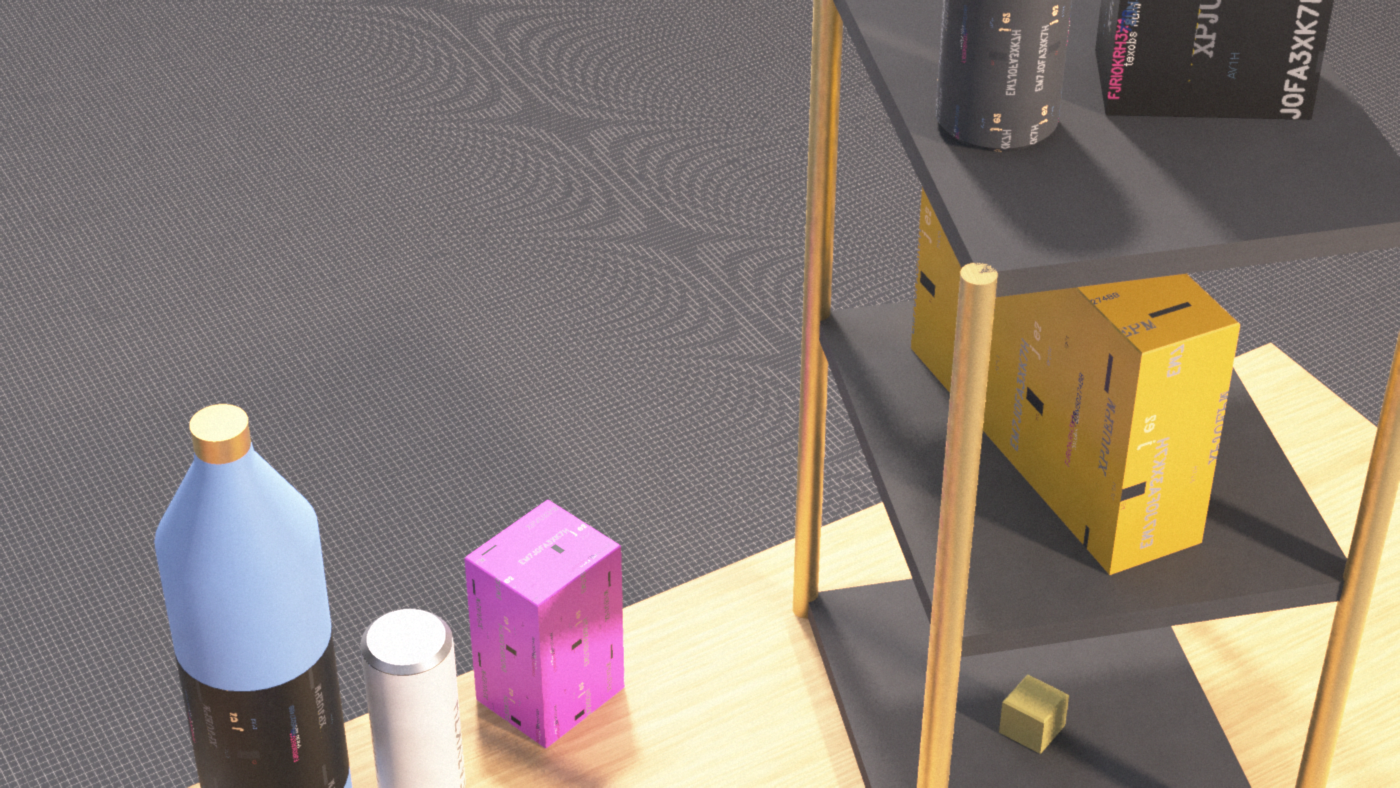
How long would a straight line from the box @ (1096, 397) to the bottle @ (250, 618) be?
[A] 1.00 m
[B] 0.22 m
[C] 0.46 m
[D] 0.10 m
[C]
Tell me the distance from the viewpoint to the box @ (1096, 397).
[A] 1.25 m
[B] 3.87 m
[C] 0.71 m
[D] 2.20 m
[A]
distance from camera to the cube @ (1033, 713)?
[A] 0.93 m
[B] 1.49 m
[B]
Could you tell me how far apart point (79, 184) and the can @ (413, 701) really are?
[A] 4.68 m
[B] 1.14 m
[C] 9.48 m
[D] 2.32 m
[D]
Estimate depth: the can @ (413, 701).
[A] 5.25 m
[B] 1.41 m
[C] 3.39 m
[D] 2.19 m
[B]
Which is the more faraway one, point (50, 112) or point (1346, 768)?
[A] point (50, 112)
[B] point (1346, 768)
[A]
